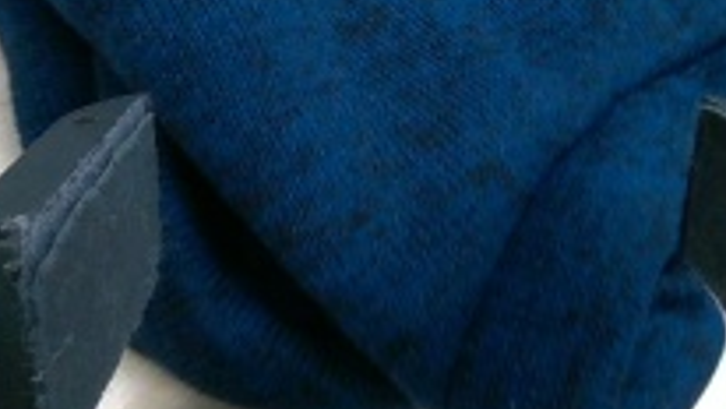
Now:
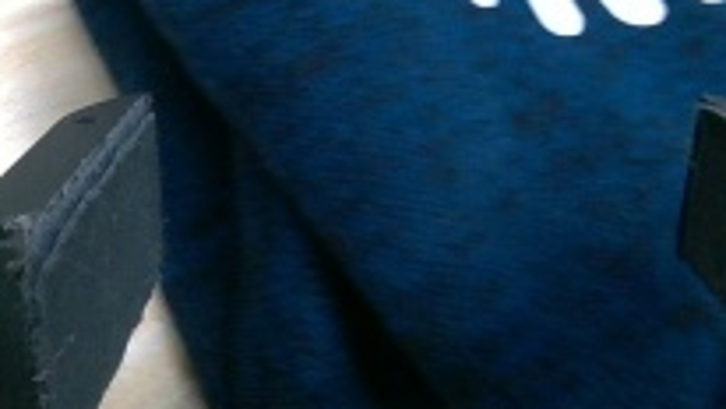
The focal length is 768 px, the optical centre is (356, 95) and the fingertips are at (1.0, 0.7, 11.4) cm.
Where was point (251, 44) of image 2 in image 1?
out of view
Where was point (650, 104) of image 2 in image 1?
[472, 17]
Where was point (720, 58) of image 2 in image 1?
out of view
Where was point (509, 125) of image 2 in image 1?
[335, 32]
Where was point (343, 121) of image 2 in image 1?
[174, 22]
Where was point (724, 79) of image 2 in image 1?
out of view
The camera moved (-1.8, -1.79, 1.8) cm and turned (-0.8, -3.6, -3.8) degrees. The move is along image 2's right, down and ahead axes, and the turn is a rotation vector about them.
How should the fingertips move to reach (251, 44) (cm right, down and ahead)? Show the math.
Same point in image 1: out of view, so can't triangulate
Depth by eye ≈ 10.4 cm
Right of the camera = (x - centre x) * depth / focal length = (251 - 356) * 10.4 / 768 = -1.4 cm
Down from the camera = (y - centre y) * depth / focal length = (44 - 95) * 10.4 / 768 = -0.7 cm
From the fingertips = (right, down, depth) - fingertips = (-1.4, -0.7, 10.4) - (1.0, 0.7, 11.4) = (-2.4, -1.4, -1.0) cm
Between the fingers? maybe
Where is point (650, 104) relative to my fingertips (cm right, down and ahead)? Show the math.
Same point in image 1: (472, 17)
Lens distortion: small
Corrected for the turn = (472, 17) rotated by (0.8, 3.6, 3.8) degrees = (527, 15)
Disparity in x = 527 - 650 = -123 px
Pixels from centre = 527 - 356 = 171 px
Depth = (focal length * move right - pixels from centre * move ahead) / disparity = (768 * (-1.8) - 171 * 1.8) / (-123) = (-1382.4 - 307.8) / (-123) = -1690.2 / (-123) = 13.7 cm
Right of the camera = (x - centre x) * depth / focal length = (650 - 356) * 13.7 / 768 = 5.2 cm
Down from the camera = (y - centre y) * depth / focal length = (104 - 95) * 13.7 / 768 = 0.2 cm
From the fingertips = (right, down, depth) - fingertips = (5.2, 0.2, 13.7) - (1.0, 0.7, 11.4) = (4.2, -0.5, 2.3) cm
Between the fingers? no
